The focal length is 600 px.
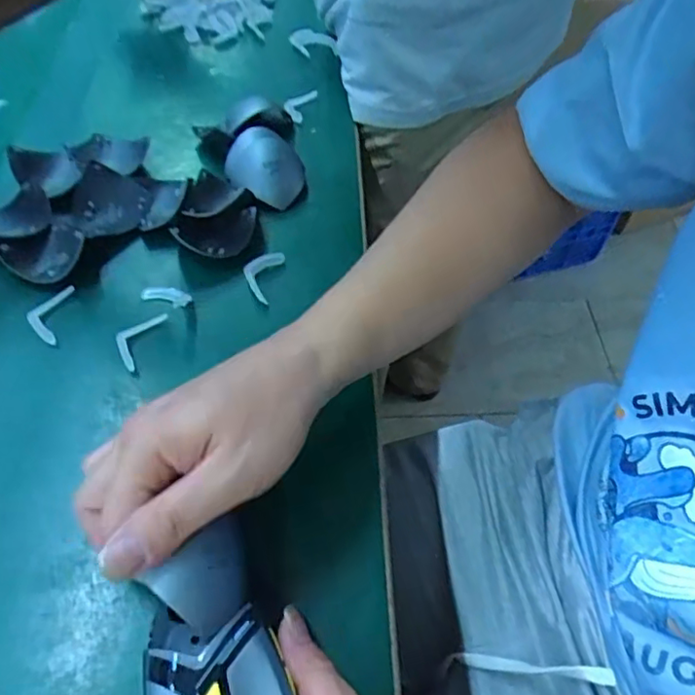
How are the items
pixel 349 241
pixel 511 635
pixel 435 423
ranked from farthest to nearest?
pixel 435 423 → pixel 349 241 → pixel 511 635

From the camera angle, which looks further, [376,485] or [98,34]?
[98,34]

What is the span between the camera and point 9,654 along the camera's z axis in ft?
0.957

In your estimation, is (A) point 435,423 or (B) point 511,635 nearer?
(B) point 511,635

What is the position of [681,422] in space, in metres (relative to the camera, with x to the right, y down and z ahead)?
(0.177, 0.040, 0.319)

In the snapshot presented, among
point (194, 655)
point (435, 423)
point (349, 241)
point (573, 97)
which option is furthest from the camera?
point (435, 423)

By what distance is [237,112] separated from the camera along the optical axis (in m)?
0.540

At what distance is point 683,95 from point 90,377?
36.1cm

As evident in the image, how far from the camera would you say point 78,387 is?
0.379 m

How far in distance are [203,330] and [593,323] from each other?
1051 millimetres

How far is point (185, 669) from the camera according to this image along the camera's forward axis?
0.255 m

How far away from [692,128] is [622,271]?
108.8 centimetres

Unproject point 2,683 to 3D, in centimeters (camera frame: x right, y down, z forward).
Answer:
(-16.3, 15.9, 28.5)

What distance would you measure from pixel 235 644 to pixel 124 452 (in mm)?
98

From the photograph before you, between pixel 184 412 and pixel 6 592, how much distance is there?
0.143 metres

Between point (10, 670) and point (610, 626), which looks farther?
point (610, 626)

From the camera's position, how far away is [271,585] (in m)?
0.306

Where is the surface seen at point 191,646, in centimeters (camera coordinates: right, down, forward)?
(-6.8, 13.0, 26.2)

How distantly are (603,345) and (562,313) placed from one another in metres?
0.119

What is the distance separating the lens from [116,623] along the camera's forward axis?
11.74 inches

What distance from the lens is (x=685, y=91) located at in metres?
0.269

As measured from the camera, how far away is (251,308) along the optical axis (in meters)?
0.427

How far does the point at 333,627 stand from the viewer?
11.92 inches
